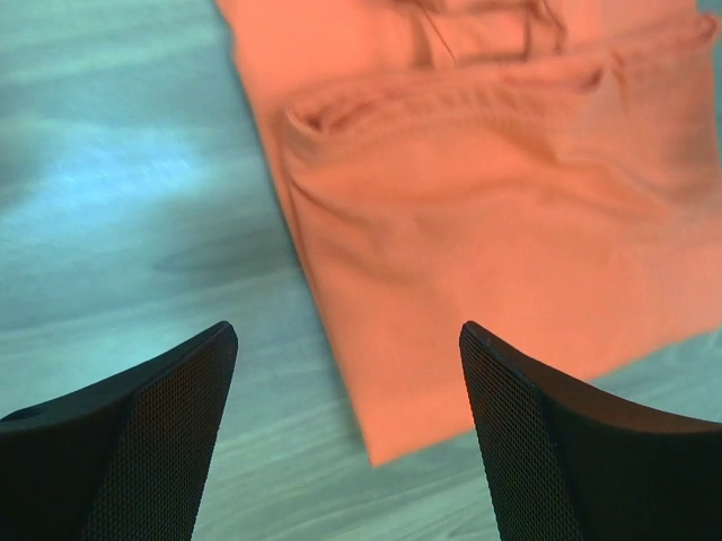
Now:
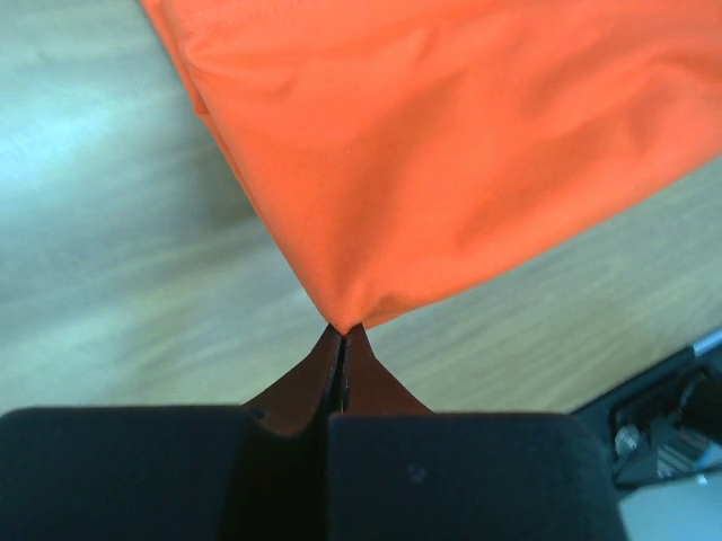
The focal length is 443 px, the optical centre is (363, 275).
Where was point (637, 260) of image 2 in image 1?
out of view
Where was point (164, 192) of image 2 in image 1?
[343, 467]
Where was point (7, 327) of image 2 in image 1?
out of view
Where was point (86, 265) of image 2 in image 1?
[271, 525]
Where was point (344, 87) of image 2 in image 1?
hidden
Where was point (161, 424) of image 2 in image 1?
on the gripper
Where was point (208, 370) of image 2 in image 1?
out of view
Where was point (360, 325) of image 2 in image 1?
on the gripper
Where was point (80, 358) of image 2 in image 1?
out of view
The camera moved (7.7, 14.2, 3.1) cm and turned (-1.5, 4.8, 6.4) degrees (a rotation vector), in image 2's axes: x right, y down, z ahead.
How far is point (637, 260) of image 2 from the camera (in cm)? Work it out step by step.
Same point in image 1: out of view, so can't triangulate
Estimated depth ≈ 35.1 cm
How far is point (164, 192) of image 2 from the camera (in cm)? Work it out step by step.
Same point in image 1: (343, 467)
Lens distortion: small
With the camera's turn undone = (343, 467) rotated by (1.5, -4.8, -6.4) degrees = (327, 457)
Parallax in y = 457 − 192 = 265 px
Pixels from centre = 457 − 275 = 182 px
Depth = (focal length × move down − pixels from centre × move ahead) / parallax = (443 × 14.2 − 182 × 3.1) / 265 = (6290.6 − 564.2) / 265 = 5726.4 / 265 = 21.6 cm
